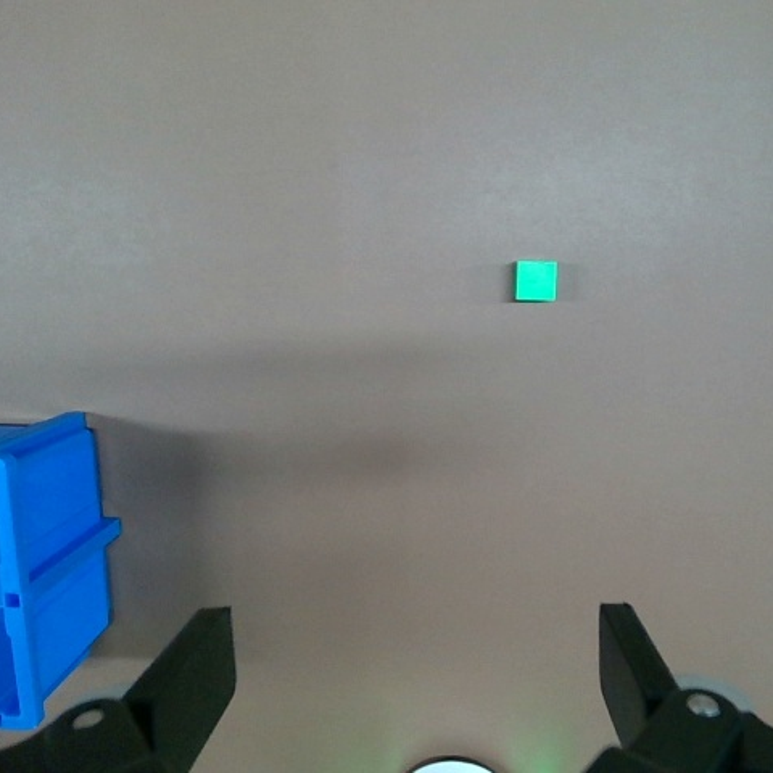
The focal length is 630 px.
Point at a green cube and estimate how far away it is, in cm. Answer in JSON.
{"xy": [535, 274], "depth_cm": 56.4}
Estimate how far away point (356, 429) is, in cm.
62.4
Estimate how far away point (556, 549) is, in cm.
64.3
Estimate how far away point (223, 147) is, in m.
0.573
